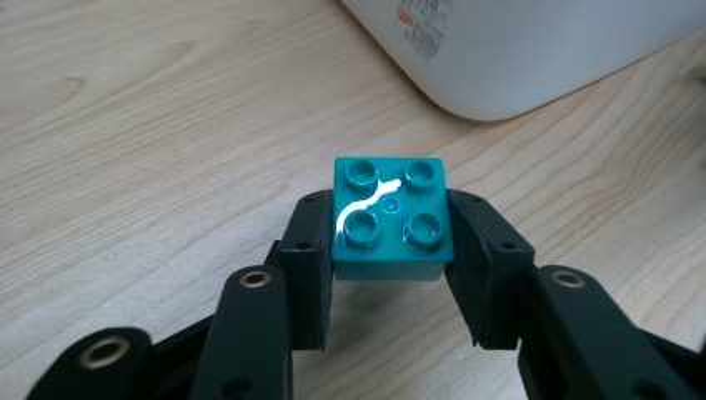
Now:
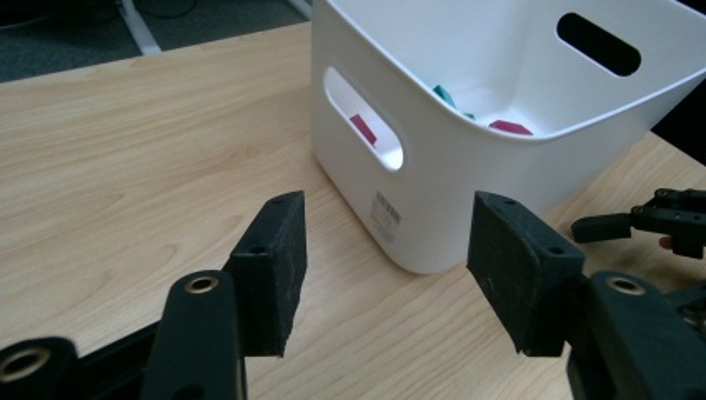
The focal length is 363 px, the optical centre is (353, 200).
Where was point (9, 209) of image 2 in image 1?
out of view
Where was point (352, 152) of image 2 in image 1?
out of view
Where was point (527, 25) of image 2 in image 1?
out of view
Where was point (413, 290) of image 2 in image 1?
[467, 149]
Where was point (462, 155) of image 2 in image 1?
out of view
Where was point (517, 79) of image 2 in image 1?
out of view
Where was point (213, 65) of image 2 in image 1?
out of view
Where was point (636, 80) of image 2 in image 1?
out of view
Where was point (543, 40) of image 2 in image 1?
out of view
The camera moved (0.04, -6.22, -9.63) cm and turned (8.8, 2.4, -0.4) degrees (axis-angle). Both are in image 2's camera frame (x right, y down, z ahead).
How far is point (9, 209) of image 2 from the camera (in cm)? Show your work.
Same point in image 1: out of view, so can't triangulate
Depth ≈ 25.5 cm
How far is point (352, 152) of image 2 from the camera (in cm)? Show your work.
Same point in image 1: out of view, so can't triangulate
Depth ≈ 24.0 cm
